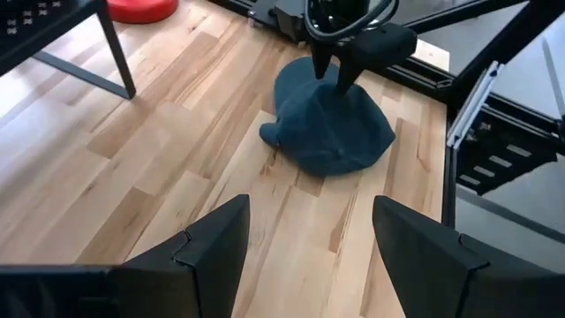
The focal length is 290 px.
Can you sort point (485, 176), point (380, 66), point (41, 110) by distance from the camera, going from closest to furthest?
point (380, 66) < point (41, 110) < point (485, 176)

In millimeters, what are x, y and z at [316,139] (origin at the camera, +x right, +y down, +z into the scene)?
(43, -30, 383)

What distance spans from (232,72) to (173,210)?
0.833 feet

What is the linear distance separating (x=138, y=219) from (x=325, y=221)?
230 millimetres

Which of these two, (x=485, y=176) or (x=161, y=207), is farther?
(x=485, y=176)

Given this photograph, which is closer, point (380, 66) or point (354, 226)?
point (380, 66)

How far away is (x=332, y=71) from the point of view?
477 millimetres

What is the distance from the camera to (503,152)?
0.576 metres

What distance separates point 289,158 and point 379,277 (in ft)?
0.648

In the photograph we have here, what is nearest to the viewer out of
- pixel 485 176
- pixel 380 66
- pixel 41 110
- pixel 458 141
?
pixel 380 66

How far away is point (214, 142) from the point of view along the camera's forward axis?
15.90 inches

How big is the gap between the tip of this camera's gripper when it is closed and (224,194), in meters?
0.273

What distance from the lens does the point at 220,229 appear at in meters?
0.075

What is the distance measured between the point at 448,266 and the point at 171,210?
329 millimetres

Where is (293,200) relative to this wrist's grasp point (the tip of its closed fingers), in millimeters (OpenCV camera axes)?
(2, 33, 277)

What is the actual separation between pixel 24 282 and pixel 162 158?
0.362m

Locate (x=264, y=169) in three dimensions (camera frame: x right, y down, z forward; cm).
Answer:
(-2.8, 1.1, 40.0)

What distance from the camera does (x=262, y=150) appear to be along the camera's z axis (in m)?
0.415

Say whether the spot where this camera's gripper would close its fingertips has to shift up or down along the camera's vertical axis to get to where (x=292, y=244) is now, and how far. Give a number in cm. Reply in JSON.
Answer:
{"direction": "down", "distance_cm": 8.4}

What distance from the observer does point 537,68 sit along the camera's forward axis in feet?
8.133

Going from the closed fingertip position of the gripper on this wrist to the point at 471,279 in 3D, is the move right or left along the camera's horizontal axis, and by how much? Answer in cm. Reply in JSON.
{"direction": "right", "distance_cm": 2.7}

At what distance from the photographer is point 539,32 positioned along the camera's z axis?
412 millimetres

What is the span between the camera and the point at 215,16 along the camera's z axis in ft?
1.793

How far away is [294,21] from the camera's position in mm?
504

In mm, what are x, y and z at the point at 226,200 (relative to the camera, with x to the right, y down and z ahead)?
(-74, 49, 365)

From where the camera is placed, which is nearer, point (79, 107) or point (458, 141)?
point (79, 107)

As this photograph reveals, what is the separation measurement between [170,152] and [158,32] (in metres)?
0.246
